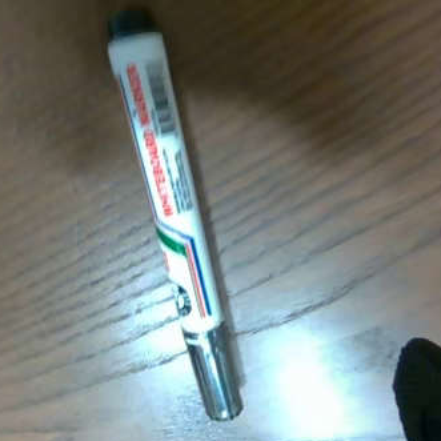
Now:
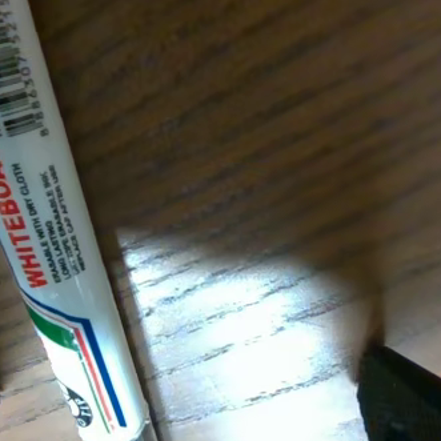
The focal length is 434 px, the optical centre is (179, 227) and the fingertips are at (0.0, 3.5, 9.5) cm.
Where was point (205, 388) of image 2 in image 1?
[259, 305]
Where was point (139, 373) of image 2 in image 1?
[218, 289]
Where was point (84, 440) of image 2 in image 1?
[184, 328]
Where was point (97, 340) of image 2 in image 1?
[197, 253]
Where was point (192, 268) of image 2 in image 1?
[249, 219]
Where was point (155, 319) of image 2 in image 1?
[228, 254]
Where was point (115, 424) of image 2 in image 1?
[205, 312]
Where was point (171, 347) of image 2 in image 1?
[238, 275]
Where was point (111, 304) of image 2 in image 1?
[204, 234]
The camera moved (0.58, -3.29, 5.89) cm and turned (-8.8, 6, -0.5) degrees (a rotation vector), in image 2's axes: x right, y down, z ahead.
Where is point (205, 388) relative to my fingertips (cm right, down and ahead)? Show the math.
In image 1: (259, 305)
Lens distortion: small
Without the rotation = (259, 305) rotated by (8.8, -6, 0.5) degrees = (211, 237)
Shift in y = 237 − 388 = -151 px
Pixels from centre = 237 − 227 = 10 px
Depth = (focal length × move down − pixels from centre × move ahead) / shift = (434 × (-3.29) − 10 × 5.89) / (-151) = (-1427.86 − 58.9) / (-151) = -1486.76 / (-151) = 9.8 cm
Right of the camera = (x − centre x) × depth / focal length = (205 − 179) × 9.8 / 434 = 0.6 cm
Down from the camera = (y − centre y) × depth / focal length = (388 − 227) × 9.8 / 434 = 3.6 cm
Offset = (right, down, depth) − fingertips = (0.6, 3.6, 9.8) − (0.0, 3.5, 9.5) = (0.6, 0.1, 0.3) cm
Between the fingers? yes
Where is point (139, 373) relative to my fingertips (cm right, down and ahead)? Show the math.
In image 1: (218, 289)
Lens distortion: small
Without the rotation = (218, 289) rotated by (8.8, -6, 0.5) degrees = (172, 222)
Shift in y = 222 − 373 = -151 px
Pixels from centre = 222 − 227 = -5 px
Depth = (focal length × move down − pixels from centre × move ahead) / shift = (434 × (-3.29) − (-5) × 5.89) / (-151) = (-1427.86 − (-29.45)) / (-151) = -1398.41 / (-151) = 9.3 cm
Right of the camera = (x − centre x) × depth / focal length = (139 − 179) × 9.3 / 434 = -0.9 cm
Down from the camera = (y − centre y) × depth / focal length = (373 − 227) × 9.3 / 434 = 3.1 cm
Offset = (right, down, depth) − fingertips = (-0.9, 3.1, 9.3) − (0.0, 3.5, 9.5) = (-0.9, -0.4, -0.2) cm
Between the fingers? yes
